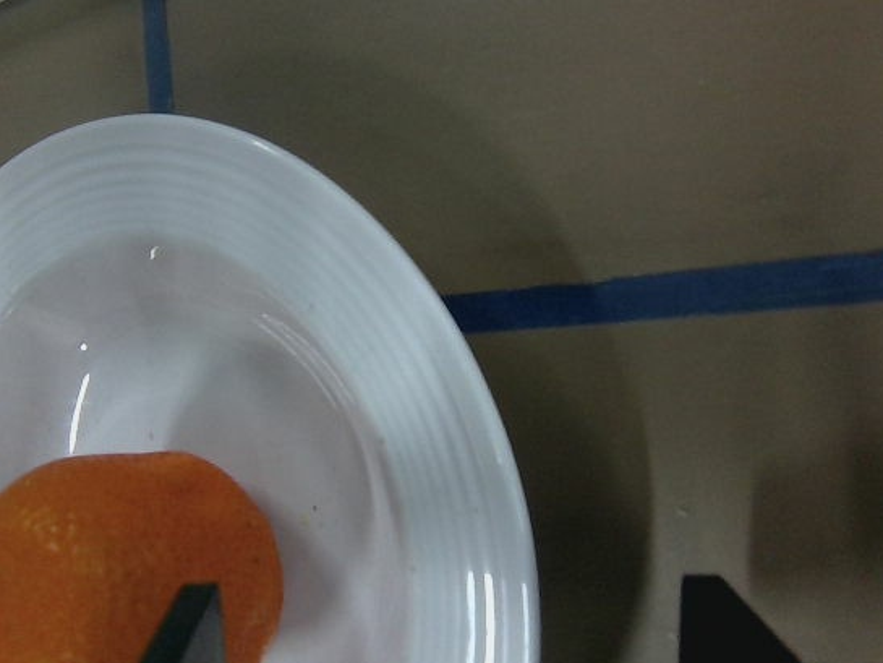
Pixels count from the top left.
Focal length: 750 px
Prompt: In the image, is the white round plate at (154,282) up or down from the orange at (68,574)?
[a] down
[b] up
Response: b

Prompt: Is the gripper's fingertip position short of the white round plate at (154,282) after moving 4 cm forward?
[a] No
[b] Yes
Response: b

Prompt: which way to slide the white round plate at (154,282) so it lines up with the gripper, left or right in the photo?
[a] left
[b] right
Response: b

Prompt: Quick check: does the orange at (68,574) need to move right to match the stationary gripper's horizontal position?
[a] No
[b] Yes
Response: b

